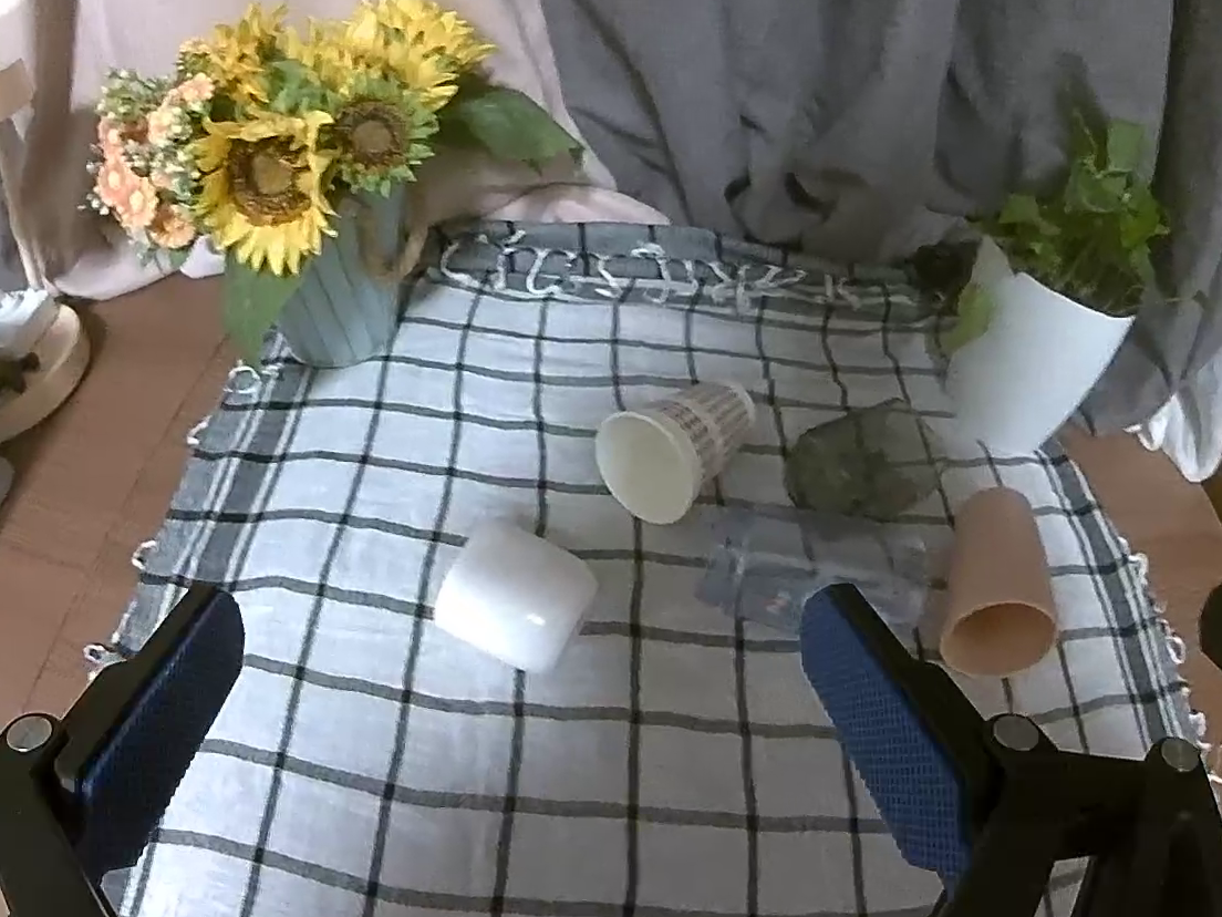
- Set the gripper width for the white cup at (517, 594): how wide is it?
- Best guess: 6.9 centimeters.
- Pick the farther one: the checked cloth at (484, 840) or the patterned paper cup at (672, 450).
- the patterned paper cup
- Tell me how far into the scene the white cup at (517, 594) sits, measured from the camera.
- Depth: 31.6 centimeters.
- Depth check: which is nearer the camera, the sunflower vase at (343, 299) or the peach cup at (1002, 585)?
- The peach cup sits closer.
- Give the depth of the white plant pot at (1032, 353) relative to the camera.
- The depth is 38.6 centimeters.
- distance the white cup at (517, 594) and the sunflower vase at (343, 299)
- Estimated: 26.7 centimeters.
